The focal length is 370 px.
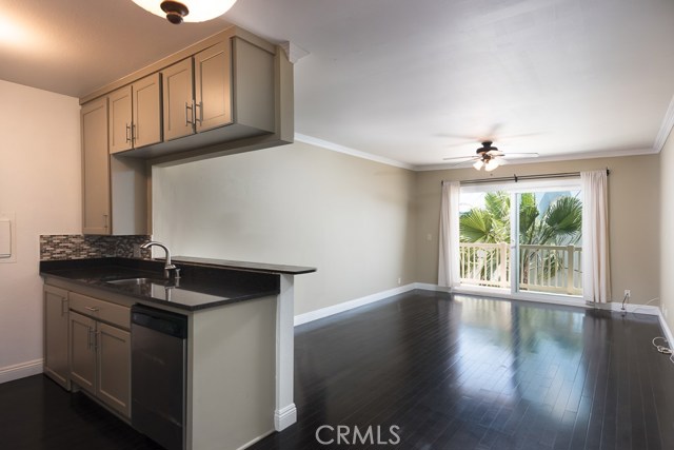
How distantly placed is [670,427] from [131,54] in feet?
14.5

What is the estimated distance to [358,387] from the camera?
3062 mm

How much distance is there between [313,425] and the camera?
8.13ft

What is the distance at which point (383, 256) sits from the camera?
6.68 metres

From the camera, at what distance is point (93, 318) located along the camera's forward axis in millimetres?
2629

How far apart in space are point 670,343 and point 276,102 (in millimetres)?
4851

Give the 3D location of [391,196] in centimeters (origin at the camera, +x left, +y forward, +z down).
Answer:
(-101, 688, -53)

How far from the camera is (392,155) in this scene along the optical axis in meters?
6.35

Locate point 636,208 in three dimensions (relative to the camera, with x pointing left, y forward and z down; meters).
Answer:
(-4.57, 5.65, -0.26)

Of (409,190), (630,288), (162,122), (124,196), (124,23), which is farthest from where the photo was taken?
(409,190)

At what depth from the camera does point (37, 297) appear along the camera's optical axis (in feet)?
10.7

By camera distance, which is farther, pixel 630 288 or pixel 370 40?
pixel 630 288

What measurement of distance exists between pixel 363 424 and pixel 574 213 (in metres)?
5.75

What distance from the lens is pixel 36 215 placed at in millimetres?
3223

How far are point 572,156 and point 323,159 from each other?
4.13 metres

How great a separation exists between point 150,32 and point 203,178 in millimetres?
1698

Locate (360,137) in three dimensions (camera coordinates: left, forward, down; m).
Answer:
(-0.32, 5.02, -1.18)

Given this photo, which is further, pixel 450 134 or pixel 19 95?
pixel 450 134

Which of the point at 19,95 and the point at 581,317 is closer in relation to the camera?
the point at 19,95

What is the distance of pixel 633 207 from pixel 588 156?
1.01m

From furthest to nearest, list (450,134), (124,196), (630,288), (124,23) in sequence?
(630,288), (450,134), (124,196), (124,23)

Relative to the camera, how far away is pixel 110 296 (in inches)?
98.7

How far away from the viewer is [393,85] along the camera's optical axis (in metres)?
3.13
